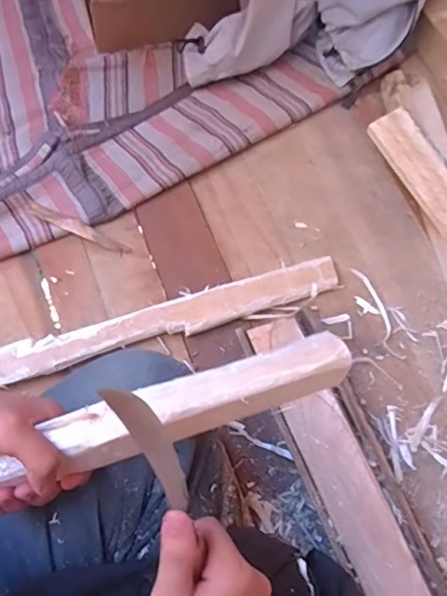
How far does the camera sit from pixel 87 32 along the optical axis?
89.5 centimetres

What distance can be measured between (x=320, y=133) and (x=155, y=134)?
234 mm

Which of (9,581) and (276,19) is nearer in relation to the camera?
(9,581)

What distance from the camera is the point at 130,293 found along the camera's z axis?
2.230 feet

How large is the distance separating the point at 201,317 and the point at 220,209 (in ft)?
0.57

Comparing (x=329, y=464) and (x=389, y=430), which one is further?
(x=389, y=430)

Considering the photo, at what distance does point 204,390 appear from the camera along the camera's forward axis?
0.33 metres

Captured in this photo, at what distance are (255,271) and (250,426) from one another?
210mm

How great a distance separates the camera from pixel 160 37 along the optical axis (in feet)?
2.82

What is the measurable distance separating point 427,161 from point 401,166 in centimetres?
2.9

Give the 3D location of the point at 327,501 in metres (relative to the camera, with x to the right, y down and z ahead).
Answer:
(0.109, 0.220, 0.547)

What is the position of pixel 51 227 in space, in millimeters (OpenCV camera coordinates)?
(-234, -88, 706)

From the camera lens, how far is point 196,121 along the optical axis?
2.623 ft

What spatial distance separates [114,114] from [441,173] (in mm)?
444

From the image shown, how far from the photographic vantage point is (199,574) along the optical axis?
0.946 ft

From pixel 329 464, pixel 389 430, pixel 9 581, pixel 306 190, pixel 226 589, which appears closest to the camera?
pixel 226 589

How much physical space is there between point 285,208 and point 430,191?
0.18 m

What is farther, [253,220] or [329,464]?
[253,220]

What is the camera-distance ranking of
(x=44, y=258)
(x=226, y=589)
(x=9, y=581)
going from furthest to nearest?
(x=44, y=258) > (x=9, y=581) > (x=226, y=589)

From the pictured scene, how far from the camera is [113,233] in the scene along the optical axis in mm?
715

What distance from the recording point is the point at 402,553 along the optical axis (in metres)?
0.51

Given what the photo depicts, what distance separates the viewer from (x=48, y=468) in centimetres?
29.0

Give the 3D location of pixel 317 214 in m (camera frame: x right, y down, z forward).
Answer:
(0.120, -0.103, 0.757)
